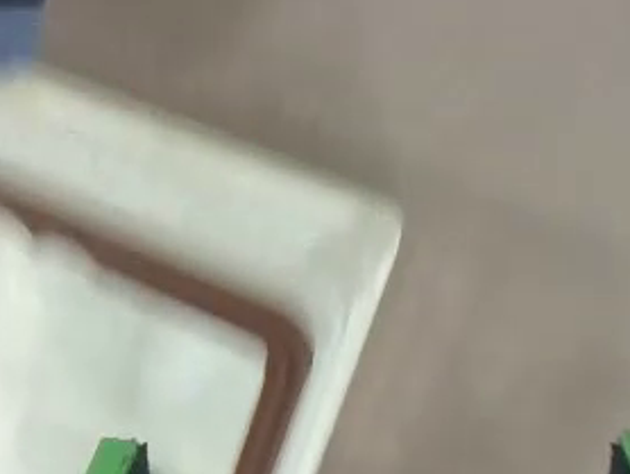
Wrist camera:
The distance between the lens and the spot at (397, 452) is 47 centimetres.
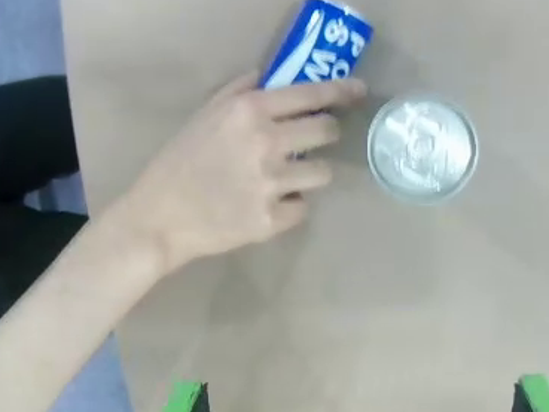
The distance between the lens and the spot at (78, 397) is 161 centimetres.
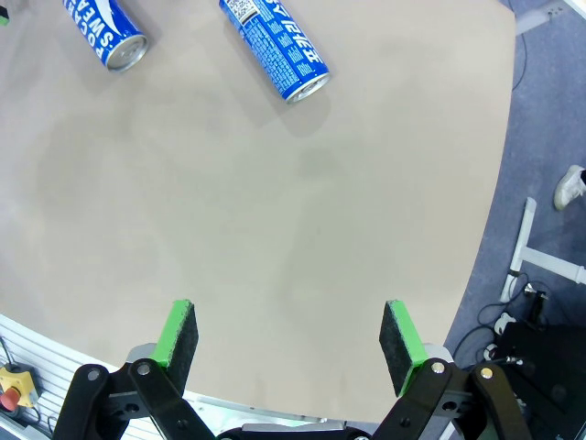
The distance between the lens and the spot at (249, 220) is 34 centimetres.
